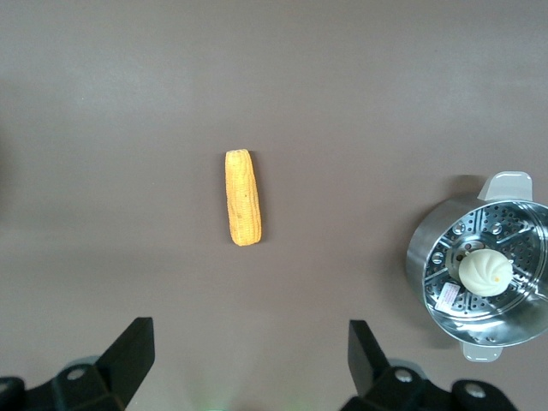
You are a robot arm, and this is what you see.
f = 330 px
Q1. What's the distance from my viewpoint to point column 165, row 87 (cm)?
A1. 52.8 cm.

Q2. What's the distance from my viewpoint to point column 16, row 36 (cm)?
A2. 51.9 cm.

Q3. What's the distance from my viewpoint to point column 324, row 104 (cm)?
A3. 52.5 cm.

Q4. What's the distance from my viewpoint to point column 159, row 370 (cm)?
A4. 63.7 cm.

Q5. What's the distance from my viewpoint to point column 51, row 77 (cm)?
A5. 53.0 cm.

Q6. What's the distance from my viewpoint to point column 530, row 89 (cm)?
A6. 51.0 cm.

